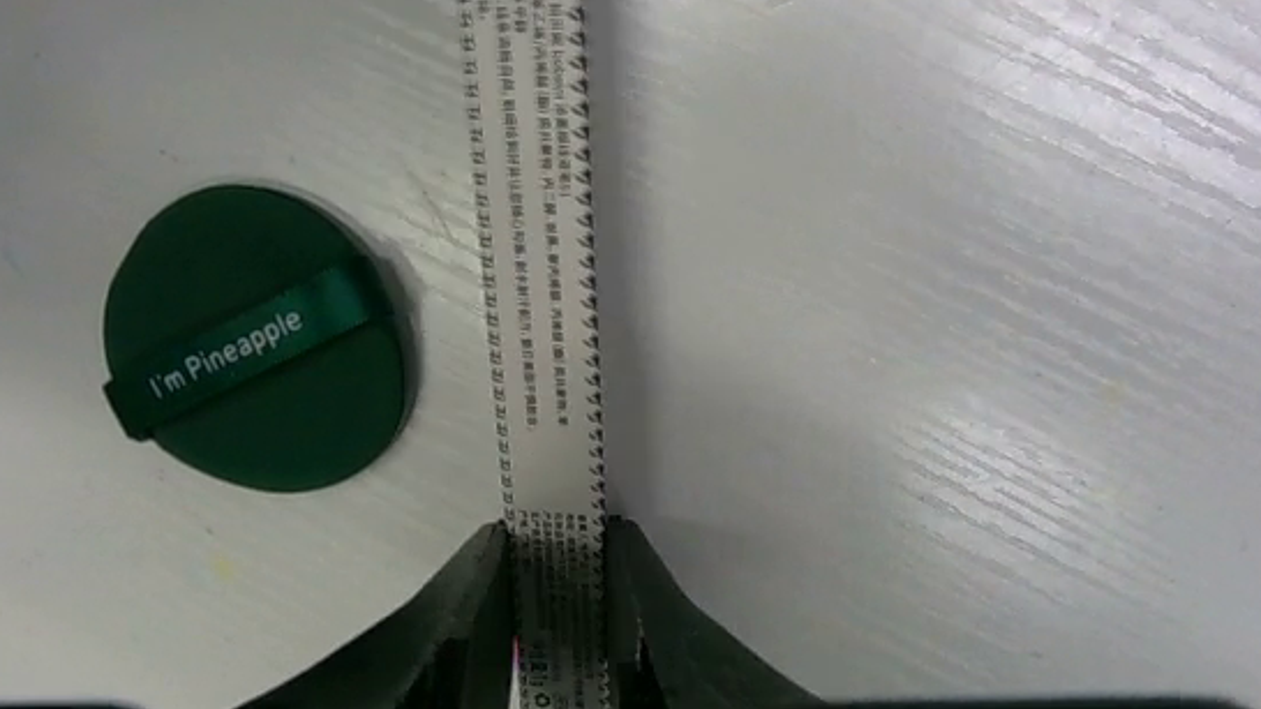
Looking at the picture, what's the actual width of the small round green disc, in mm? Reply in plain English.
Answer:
Probably around 53 millimeters.
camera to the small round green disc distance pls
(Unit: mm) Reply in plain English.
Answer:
Roughly 144 millimeters from the viewpoint.
